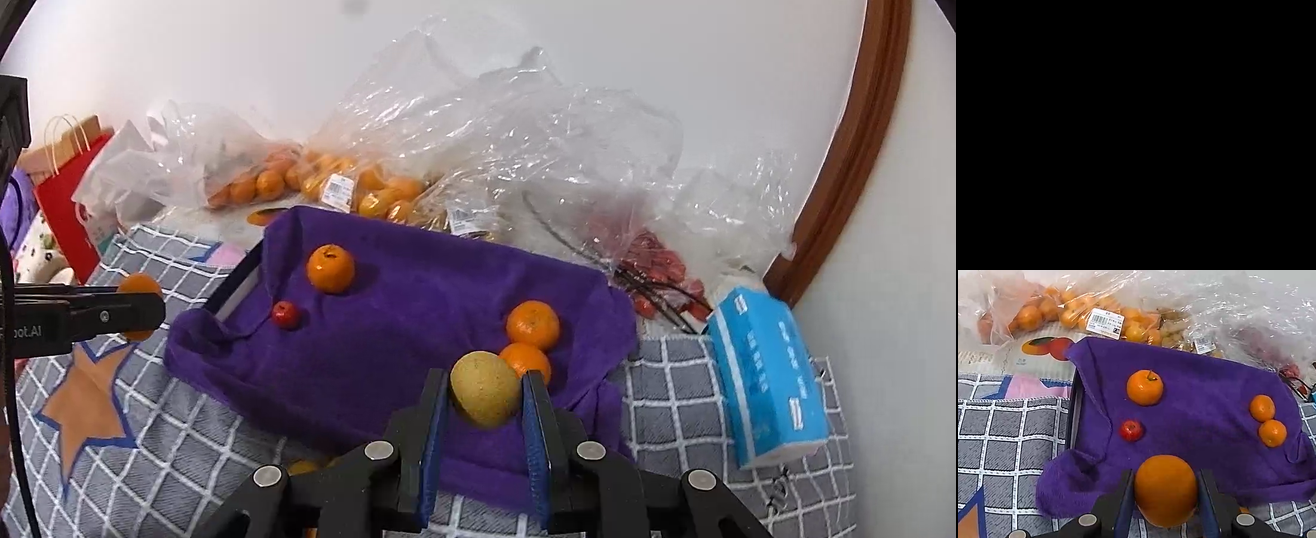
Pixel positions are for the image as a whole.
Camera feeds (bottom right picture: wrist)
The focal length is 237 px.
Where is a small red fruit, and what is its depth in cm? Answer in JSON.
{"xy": [1131, 429], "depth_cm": 24.5}
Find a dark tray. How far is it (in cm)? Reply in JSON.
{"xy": [1072, 413], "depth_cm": 22.8}
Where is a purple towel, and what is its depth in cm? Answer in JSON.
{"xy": [1200, 424], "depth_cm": 30.1}
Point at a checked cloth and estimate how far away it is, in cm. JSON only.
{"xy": [977, 456], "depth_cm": 18.6}
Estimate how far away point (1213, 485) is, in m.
0.100
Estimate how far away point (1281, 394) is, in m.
0.368
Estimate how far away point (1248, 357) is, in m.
0.385
